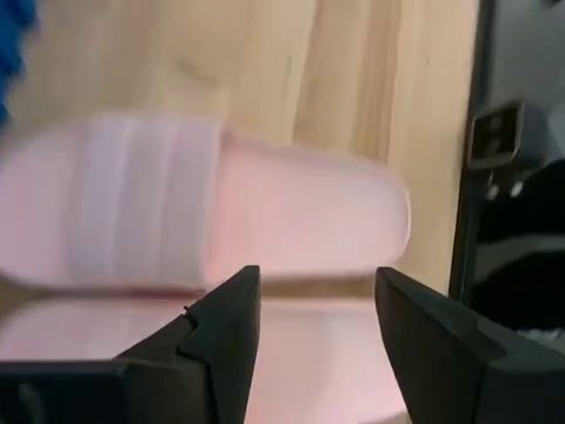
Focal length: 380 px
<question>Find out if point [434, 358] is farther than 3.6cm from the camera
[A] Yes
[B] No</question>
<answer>A</answer>
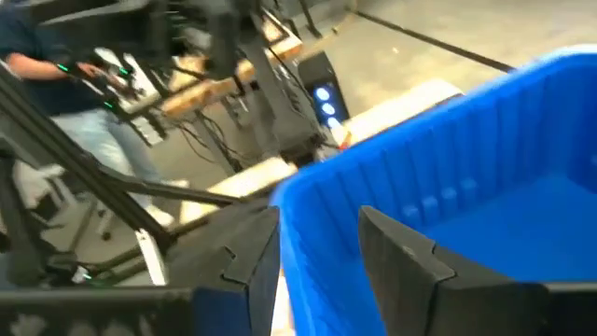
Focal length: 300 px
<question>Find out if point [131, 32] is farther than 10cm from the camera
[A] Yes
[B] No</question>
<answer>A</answer>
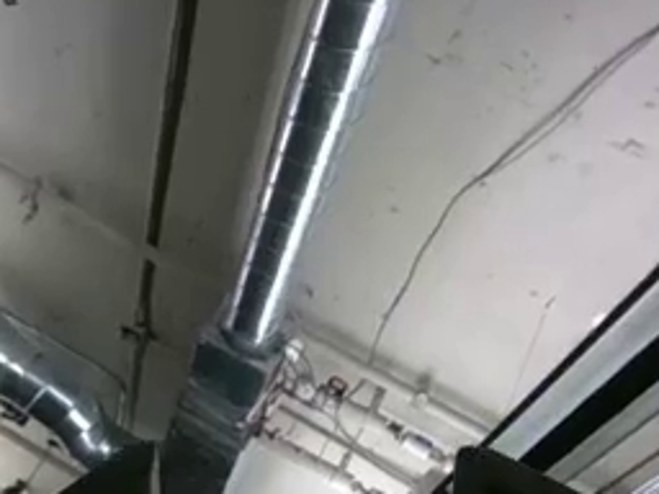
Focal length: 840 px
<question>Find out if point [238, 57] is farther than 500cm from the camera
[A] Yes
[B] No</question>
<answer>B</answer>
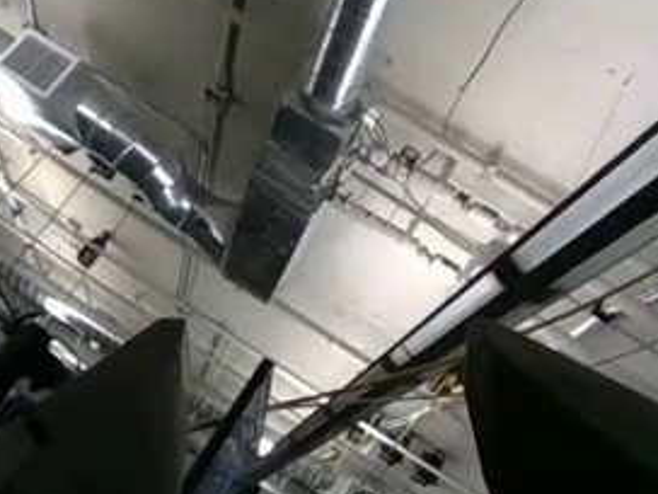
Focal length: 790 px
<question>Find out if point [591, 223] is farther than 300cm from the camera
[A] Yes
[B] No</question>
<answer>B</answer>
